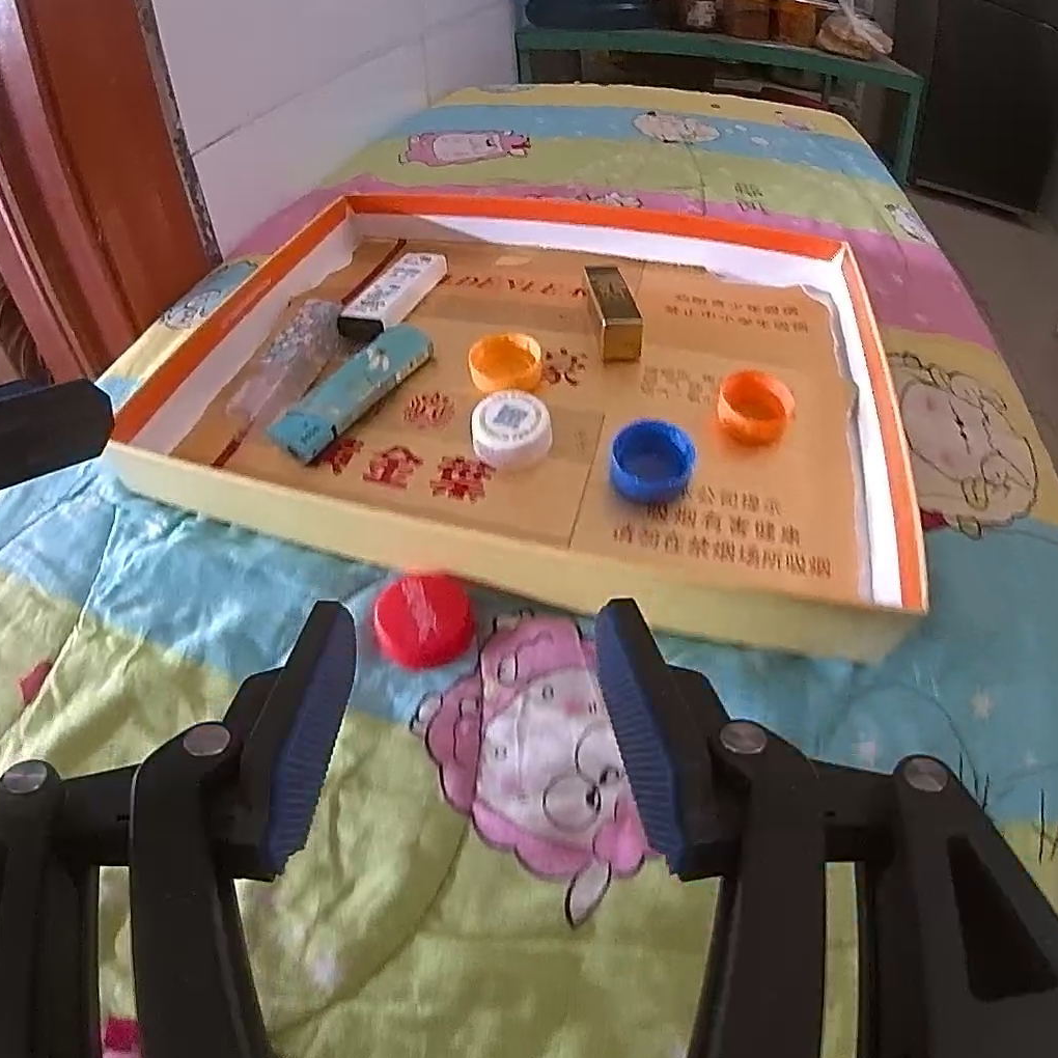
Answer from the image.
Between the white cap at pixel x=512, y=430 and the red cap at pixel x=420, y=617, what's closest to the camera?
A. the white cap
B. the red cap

B

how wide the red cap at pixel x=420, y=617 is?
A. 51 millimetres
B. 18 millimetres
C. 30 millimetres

C

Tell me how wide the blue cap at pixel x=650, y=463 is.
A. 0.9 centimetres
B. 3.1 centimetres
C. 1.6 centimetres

B

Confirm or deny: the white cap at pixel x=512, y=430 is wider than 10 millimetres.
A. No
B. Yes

B

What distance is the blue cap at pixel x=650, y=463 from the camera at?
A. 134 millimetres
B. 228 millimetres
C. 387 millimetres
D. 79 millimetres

B

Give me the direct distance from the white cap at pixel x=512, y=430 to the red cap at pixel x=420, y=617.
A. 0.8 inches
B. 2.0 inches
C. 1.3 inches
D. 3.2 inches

D

